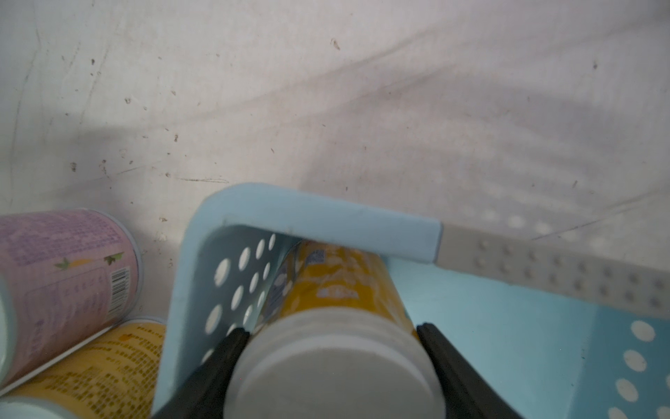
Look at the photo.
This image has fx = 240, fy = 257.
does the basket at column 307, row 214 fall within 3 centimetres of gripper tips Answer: No.
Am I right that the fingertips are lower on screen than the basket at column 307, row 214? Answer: Yes.
